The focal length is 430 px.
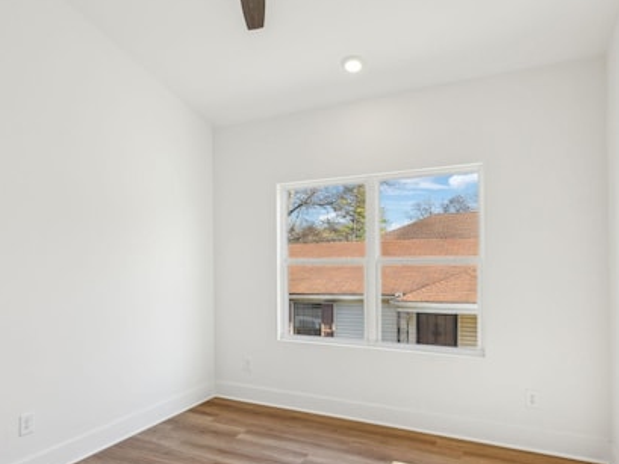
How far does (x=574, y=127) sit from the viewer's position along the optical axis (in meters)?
2.90

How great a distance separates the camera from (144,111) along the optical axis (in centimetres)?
350

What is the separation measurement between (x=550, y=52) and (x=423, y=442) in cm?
273

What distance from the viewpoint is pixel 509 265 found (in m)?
3.02

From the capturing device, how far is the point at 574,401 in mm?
2789

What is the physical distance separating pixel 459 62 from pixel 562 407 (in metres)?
2.41

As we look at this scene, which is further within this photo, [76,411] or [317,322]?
[317,322]

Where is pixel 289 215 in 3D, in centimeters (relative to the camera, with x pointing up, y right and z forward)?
(14, -19, 399)

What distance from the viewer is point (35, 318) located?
102 inches

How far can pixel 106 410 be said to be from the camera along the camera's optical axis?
3.00 m

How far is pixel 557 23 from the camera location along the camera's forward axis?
2688mm

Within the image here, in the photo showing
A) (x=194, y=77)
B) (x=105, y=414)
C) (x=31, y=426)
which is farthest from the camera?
(x=194, y=77)

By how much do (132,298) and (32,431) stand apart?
1.08 m

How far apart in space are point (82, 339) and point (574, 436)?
333 cm

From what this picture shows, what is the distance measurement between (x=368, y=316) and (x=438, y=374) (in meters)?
0.70

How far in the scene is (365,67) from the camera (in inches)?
127

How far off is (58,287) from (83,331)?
363 mm

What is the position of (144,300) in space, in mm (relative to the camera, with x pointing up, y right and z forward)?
(-550, -1314, 3391)

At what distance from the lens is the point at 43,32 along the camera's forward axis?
278cm

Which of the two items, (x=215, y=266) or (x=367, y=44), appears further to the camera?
(x=215, y=266)

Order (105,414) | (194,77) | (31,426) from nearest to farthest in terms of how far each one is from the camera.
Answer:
(31,426)
(105,414)
(194,77)

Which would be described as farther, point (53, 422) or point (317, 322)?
point (317, 322)

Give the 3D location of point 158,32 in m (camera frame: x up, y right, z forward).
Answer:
(1.39, -1.06, 3.13)
